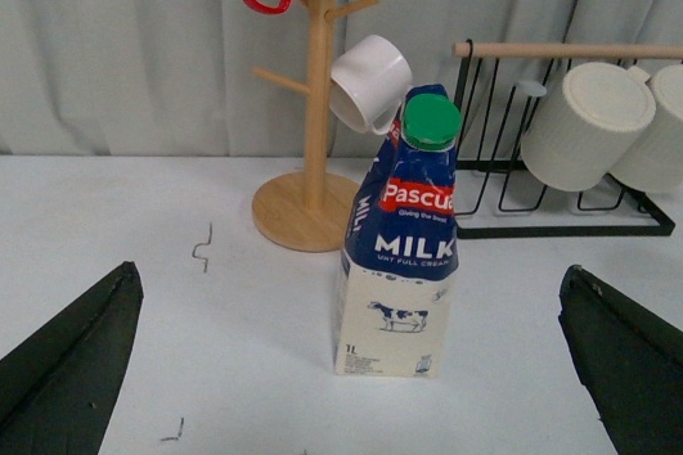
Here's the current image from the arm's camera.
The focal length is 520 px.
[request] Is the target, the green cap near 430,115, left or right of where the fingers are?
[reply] right
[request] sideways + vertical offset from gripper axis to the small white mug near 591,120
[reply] right by 9.1 inches and down by 4.2 inches
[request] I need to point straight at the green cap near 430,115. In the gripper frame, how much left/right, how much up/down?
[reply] right by 2.5 inches and down by 1.8 inches
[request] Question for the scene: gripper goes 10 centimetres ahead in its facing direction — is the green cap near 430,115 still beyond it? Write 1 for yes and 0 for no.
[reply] 1
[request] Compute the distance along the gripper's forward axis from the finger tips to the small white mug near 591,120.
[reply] 11.6 inches
